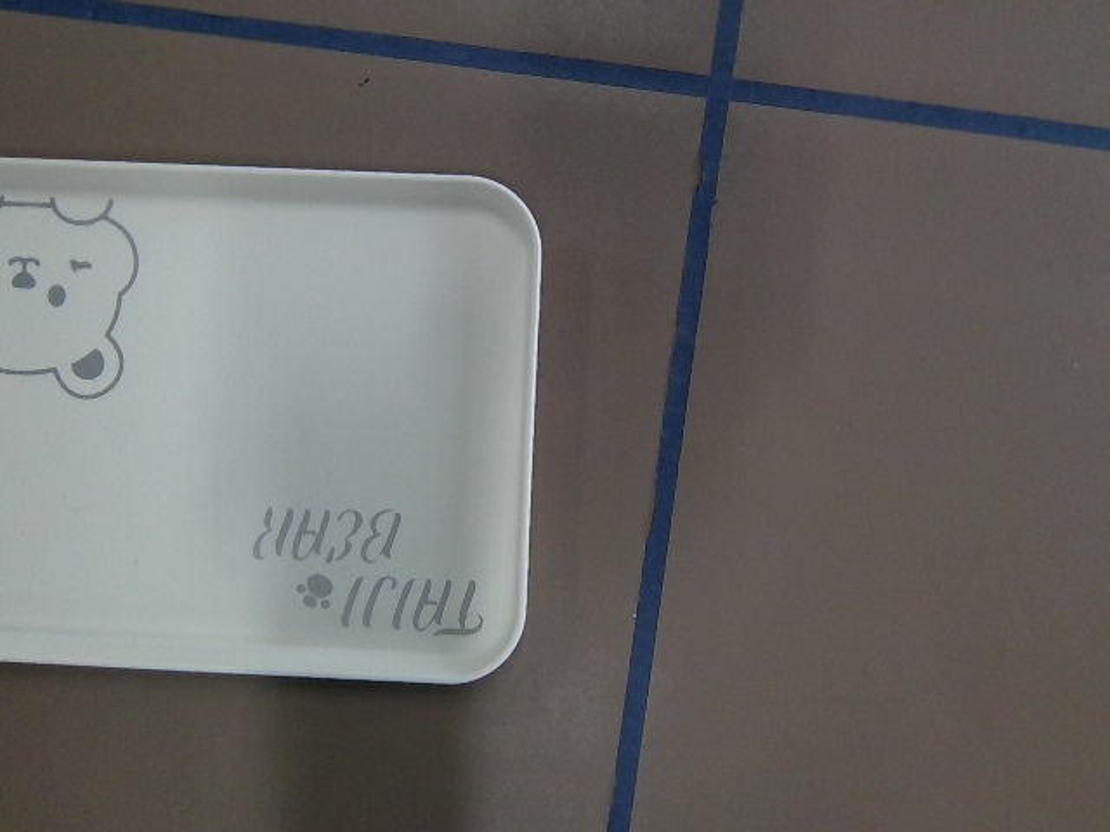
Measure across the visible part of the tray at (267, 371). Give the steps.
Actual size ≈ 22.5 cm
Opposite edges: (252, 673), (272, 171)
Size in the image = √((272 − 252)² + (673 − 171)²) = 502 px
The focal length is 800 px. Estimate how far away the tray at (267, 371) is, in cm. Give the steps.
Depth = focal length × actual size ÷ size in the image = 800 × 22.5 ÷ 502 = 35.9 cm
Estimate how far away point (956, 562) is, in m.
0.36
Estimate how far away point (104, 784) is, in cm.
36.5
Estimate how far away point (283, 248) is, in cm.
36.2
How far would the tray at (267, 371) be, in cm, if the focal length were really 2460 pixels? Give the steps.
Depth = focal length × actual size ÷ size in the image = 2460 × 22.5 ÷ 502 = 110.3 cm
